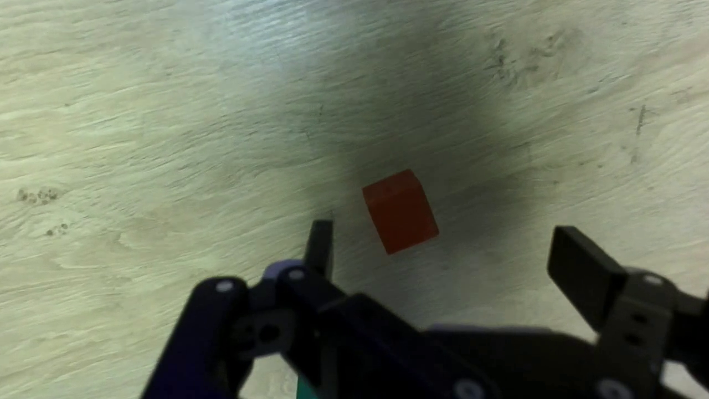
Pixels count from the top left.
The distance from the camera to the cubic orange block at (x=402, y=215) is twenty-seven centimetres.
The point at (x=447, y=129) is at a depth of twenty-nine centimetres.
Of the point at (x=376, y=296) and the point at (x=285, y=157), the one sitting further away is the point at (x=376, y=296).
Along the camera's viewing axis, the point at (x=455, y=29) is twenty-seven centimetres out.
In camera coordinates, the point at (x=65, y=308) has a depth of thirty-one centimetres.
